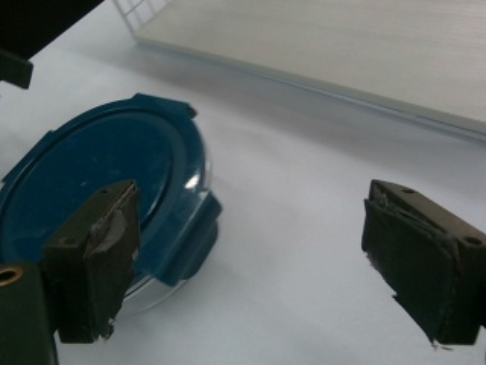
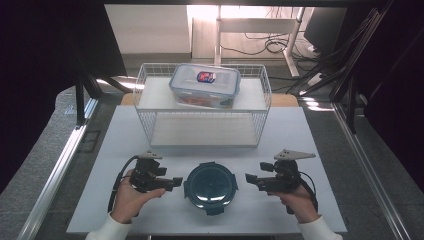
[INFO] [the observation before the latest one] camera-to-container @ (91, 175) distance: 20 cm
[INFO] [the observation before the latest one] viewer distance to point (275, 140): 26 cm
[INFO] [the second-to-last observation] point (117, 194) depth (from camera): 9 cm
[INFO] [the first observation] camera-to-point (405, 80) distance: 25 cm
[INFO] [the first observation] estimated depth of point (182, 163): 18 cm
